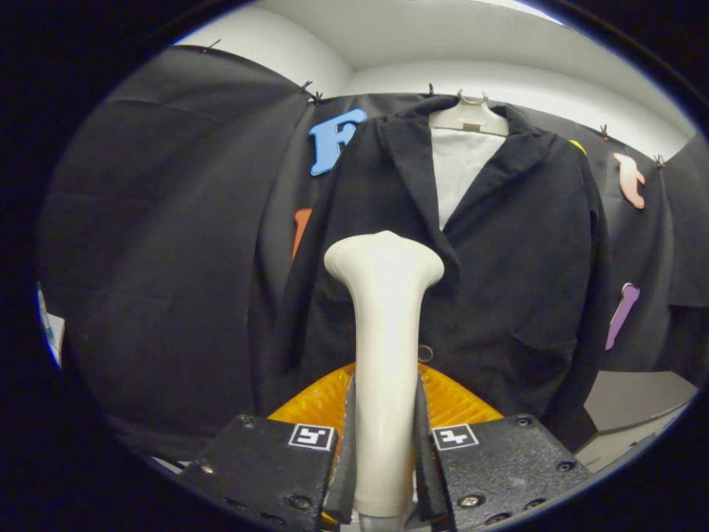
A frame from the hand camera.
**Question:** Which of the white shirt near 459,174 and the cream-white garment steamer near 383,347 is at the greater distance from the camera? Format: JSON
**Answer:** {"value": "white shirt"}

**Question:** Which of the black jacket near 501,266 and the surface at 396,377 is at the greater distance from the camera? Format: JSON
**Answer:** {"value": "black jacket near 501,266"}

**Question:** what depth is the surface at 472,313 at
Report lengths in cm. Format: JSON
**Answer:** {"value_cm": 23.6}

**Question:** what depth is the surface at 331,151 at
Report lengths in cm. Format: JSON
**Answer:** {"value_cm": 80.4}

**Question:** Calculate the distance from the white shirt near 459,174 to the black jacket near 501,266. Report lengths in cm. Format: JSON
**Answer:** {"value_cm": 14.9}

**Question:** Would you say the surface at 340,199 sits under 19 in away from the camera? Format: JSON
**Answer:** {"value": true}

